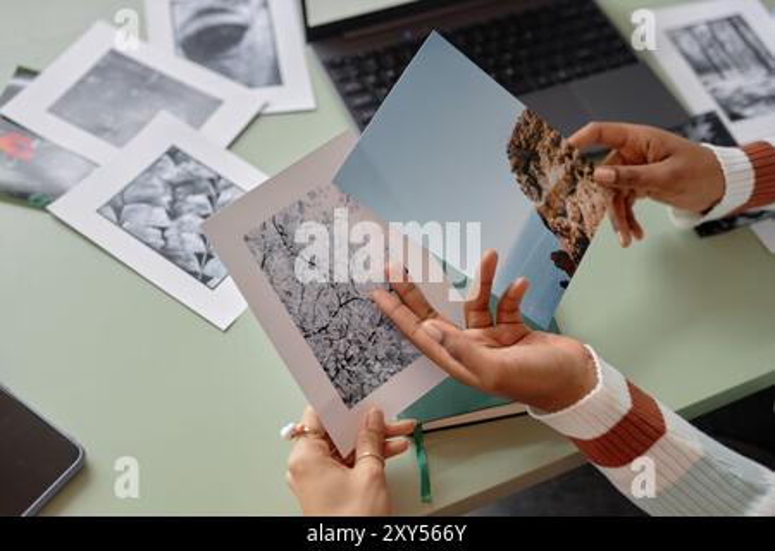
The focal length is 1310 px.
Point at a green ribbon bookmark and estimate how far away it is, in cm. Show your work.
Pixel: (422, 465)
Endpoints: (417, 424), (427, 501)
Size in the image = √((427 - 417)² + (501 - 424)²) = 78 px
True size ≈ 5.6 cm
Distance from the camera = focal length · true size / size in the image = 1310 · 5.6 / 78 = 94.1 cm
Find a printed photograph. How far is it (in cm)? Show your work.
Pixel: (331, 302)
Endpoints: (281, 210), (378, 388)
Size in the image = √((378 - 281)² + (388 - 210)²) = 203 px
True size ≈ 14.4 cm
Distance from the camera = focal length · true size / size in the image = 1310 · 14.4 / 203 = 92.9 cm
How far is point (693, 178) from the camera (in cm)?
102.8
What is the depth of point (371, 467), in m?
0.90
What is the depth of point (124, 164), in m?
1.05
